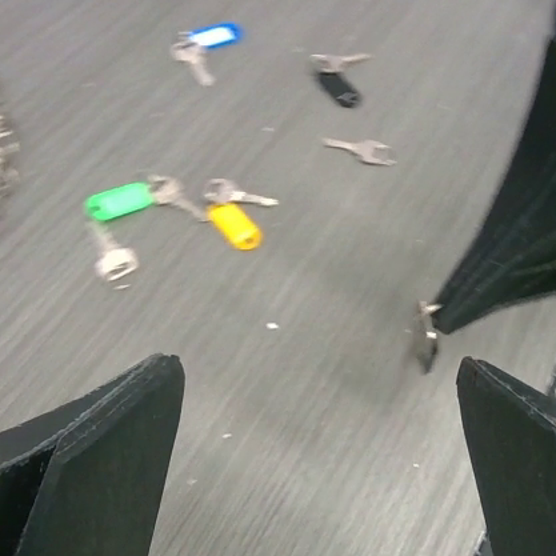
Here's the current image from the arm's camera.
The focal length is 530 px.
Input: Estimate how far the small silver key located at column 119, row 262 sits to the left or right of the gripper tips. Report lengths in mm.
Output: 146 millimetres left
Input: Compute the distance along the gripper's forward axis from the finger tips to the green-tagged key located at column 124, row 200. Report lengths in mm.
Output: 224 millimetres
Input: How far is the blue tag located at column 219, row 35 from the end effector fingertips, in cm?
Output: 41.7 centimetres
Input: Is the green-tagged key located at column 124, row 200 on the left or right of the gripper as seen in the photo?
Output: left
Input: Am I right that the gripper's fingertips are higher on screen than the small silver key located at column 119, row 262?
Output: no
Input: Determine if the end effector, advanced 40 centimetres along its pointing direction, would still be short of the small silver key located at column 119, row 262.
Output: no
